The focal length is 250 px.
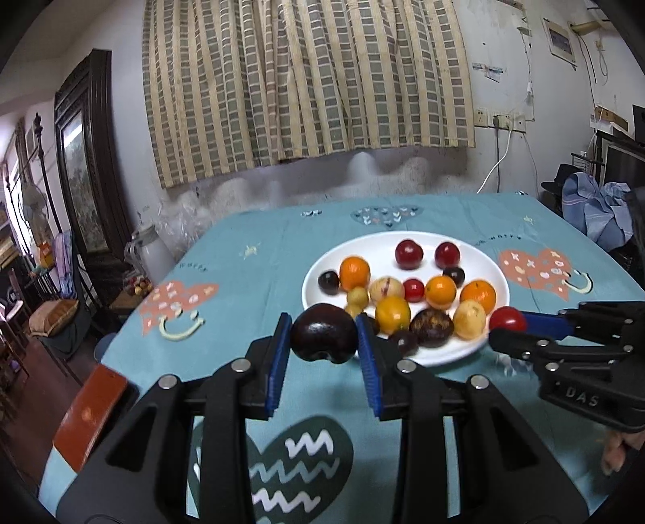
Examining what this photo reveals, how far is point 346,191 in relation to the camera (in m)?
1.084

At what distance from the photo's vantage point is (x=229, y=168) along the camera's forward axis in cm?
102.2

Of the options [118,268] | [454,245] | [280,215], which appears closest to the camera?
[454,245]

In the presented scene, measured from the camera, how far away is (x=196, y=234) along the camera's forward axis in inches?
44.47

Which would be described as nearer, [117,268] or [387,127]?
[387,127]

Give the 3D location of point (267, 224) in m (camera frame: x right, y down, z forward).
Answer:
(-0.132, -0.076, 0.586)

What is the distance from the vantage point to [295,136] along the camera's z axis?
0.843 meters

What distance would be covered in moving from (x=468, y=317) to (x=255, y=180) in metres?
1.071

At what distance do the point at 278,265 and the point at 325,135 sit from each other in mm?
644

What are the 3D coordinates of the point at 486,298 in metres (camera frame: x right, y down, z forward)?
(0.178, 0.046, 0.223)

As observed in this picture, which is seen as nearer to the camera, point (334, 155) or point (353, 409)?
point (353, 409)

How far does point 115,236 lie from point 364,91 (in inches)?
56.05

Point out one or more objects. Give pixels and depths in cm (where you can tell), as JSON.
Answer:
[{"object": "checked curtain", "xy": [306, 81], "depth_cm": 71.4}, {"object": "dark framed mirror", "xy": [81, 177]}, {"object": "table", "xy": [250, 282], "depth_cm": 37.8}]

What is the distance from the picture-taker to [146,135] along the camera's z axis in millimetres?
969

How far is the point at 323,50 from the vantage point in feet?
2.255

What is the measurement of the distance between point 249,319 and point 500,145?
4.137 feet

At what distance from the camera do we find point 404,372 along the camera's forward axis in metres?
0.072

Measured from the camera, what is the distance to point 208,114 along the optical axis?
915mm
